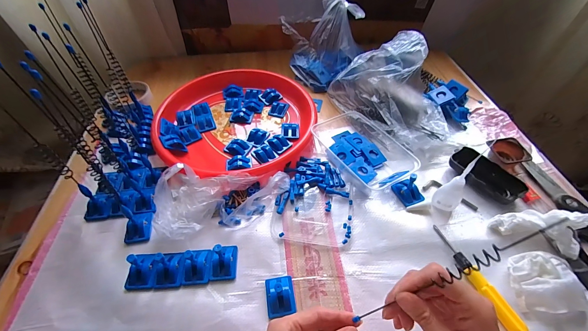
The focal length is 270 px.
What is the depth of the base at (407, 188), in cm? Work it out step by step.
Edges: (403, 180), (416, 204)
True size ≈ 4.2 cm
Apparent size = √((416 − 403)² + (204 − 180)²) = 27 px
Distance from the camera = focal length × true size / apparent size = 270 × 4.2 / 27 = 42.0 cm
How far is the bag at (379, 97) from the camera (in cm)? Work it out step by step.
Edges: (370, 50), (426, 148)
True size ≈ 20.9 cm
Apparent size = √((426 − 370)² + (148 − 50)²) = 113 px
Distance from the camera = focal length × true size / apparent size = 270 × 20.9 / 113 = 49.9 cm
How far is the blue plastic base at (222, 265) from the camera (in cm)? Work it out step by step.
Edges: (220, 244), (220, 280)
True size ≈ 4.6 cm
Apparent size = 280 − 244 = 36 px
Distance from the camera = focal length × true size / apparent size = 270 × 4.6 / 36 = 34.5 cm
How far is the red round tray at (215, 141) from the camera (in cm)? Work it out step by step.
Edges: (153, 116), (316, 123)
True size ≈ 31.2 cm
Apparent size = √((316 − 153)² + (123 − 116)²) = 163 px
Distance from the camera = focal length × true size / apparent size = 270 × 31.2 / 163 = 51.7 cm
